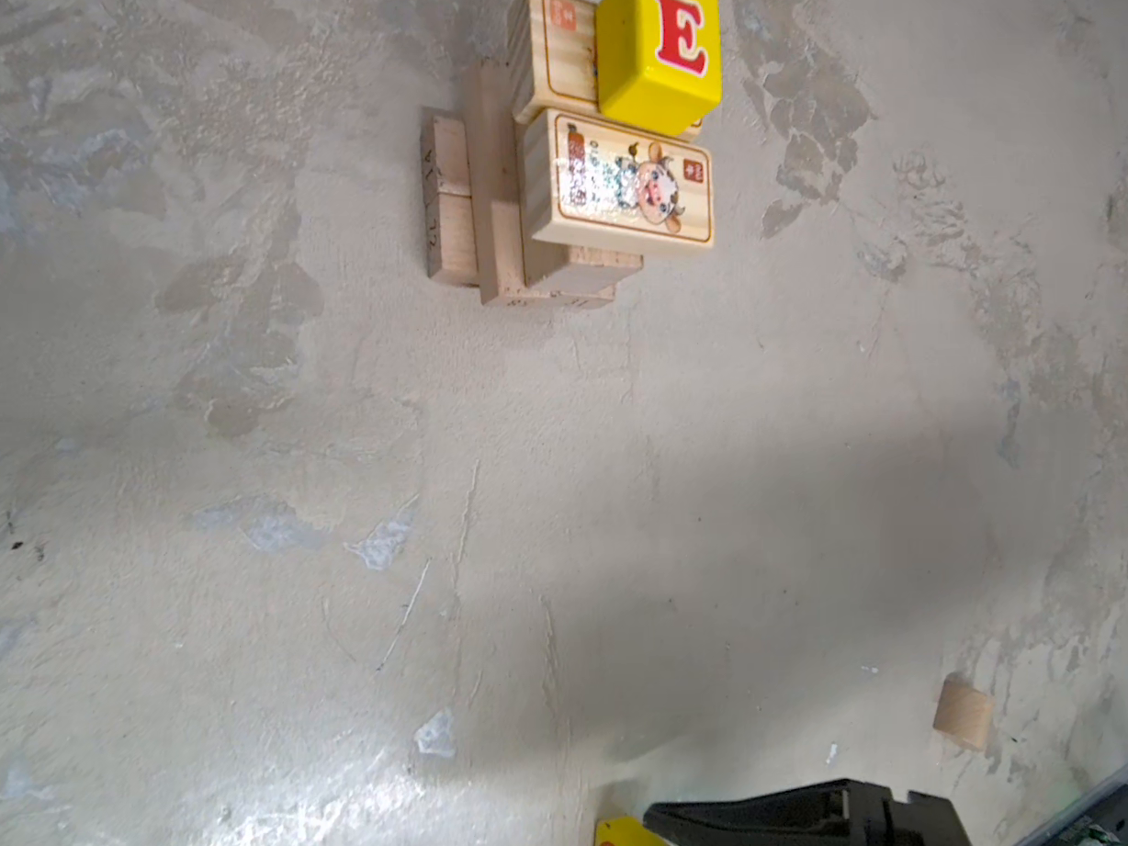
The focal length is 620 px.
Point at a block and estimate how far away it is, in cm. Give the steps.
Location: (657, 17)
Edge pixels: (596, 48), (721, 48)
Size in pixels = 721 - 596 = 125 px
True size ~ 3.4 cm
Depth = focal length * true size / size in pixels = 620 * 3.4 / 125 = 16.9 cm
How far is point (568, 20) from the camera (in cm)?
17.1
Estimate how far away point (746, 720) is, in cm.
30.1
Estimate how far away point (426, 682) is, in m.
0.226
